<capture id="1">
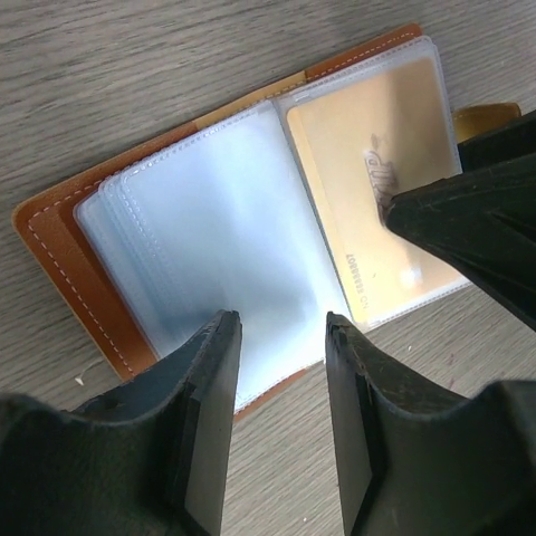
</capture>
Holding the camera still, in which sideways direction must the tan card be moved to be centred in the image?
left

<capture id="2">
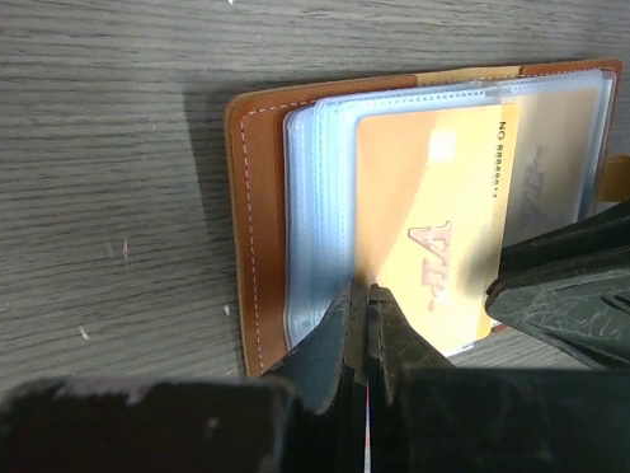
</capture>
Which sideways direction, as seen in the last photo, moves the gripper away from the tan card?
left

